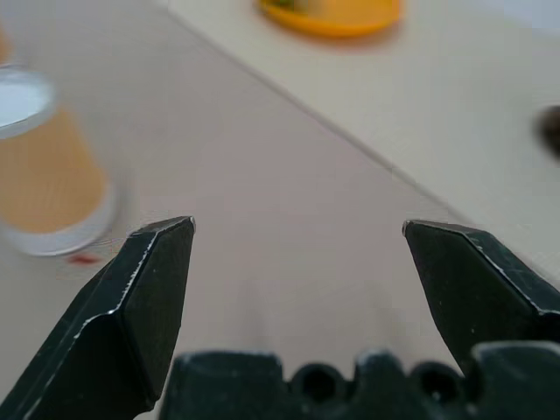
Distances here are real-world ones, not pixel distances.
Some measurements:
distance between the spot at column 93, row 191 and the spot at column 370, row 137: 0.23 m
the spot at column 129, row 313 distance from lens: 0.06 m
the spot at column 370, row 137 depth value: 0.31 m
